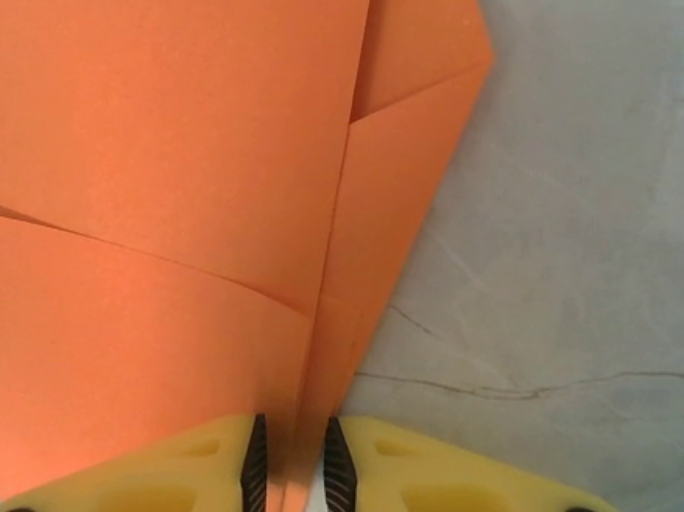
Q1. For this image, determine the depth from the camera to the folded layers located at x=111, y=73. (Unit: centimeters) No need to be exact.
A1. Somewhere near 8 cm.

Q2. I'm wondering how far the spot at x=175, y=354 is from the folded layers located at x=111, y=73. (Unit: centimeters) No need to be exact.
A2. That's roughly 4 cm.

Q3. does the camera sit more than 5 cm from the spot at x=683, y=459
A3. Yes.

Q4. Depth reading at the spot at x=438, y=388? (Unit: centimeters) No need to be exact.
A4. Looks like 9 cm.

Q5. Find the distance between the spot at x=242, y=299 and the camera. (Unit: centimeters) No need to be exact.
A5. Roughly 9 cm from the viewpoint.

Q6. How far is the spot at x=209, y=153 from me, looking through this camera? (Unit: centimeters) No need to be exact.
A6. I'd say 8 cm.

